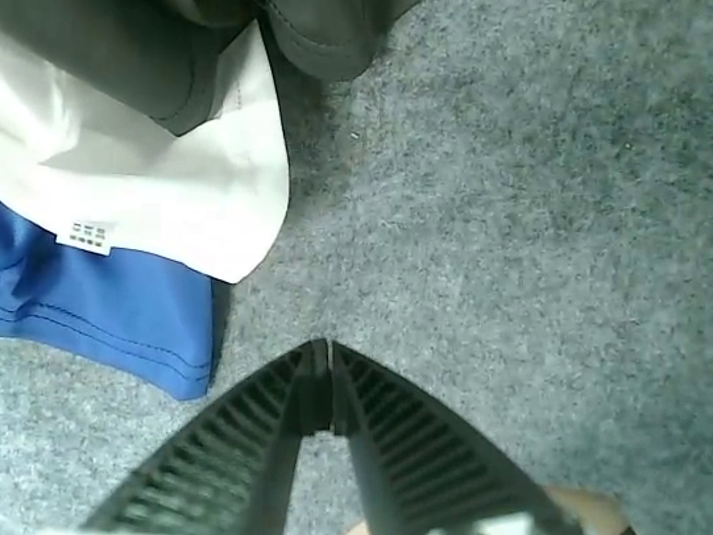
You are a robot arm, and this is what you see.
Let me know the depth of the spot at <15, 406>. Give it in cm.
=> ~27.1 cm.
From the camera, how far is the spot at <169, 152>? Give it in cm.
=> ~19.2 cm.
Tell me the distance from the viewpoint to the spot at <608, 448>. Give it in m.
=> ~0.232 m.
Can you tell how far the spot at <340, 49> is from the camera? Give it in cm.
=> ~19.0 cm.
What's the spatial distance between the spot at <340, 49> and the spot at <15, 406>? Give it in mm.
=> ~215 mm.
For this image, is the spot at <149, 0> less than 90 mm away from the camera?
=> No.
